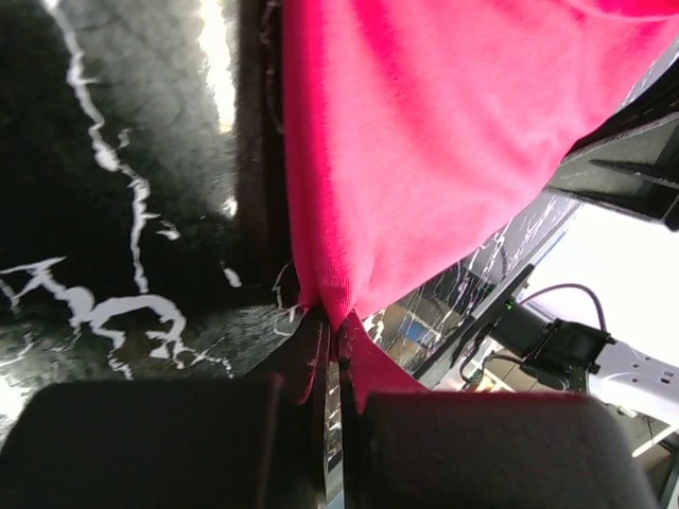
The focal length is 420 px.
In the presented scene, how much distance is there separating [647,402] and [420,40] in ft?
1.69

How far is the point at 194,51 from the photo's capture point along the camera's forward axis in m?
0.07

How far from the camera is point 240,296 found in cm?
12.1

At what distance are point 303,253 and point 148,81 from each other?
0.06 metres

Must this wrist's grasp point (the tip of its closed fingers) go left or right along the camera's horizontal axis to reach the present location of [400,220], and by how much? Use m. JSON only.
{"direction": "right", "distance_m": 0.024}

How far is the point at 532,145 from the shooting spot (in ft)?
0.60

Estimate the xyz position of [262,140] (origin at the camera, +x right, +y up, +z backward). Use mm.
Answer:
(-18, 27, -93)

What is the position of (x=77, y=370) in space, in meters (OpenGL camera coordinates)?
(-0.058, -0.025, -0.091)

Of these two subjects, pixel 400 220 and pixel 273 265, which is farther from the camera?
pixel 400 220

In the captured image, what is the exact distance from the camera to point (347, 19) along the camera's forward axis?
0.281 feet

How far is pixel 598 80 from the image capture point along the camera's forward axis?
183 millimetres

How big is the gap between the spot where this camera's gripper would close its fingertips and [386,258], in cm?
2.9

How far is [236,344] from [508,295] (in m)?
0.52

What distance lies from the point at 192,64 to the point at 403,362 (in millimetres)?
313

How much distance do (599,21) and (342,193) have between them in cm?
12.8

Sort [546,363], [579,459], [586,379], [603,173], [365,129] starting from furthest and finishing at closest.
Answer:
[546,363]
[586,379]
[603,173]
[365,129]
[579,459]

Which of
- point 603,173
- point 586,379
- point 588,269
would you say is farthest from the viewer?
point 588,269

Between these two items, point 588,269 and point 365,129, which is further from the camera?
point 588,269

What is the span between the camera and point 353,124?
105 millimetres

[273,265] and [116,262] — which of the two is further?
[273,265]

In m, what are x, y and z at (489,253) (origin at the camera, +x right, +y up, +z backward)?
(0.128, 0.004, -0.356)

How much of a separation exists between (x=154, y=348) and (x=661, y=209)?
0.915 feet

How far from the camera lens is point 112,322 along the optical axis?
0.298 feet

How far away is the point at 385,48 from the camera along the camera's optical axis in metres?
0.10

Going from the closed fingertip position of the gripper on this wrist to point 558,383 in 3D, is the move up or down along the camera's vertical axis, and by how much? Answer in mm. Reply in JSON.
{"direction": "down", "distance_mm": 135}

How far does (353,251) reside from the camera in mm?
127

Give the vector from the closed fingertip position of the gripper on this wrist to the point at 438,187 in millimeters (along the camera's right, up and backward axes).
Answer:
(38, 46, -5)
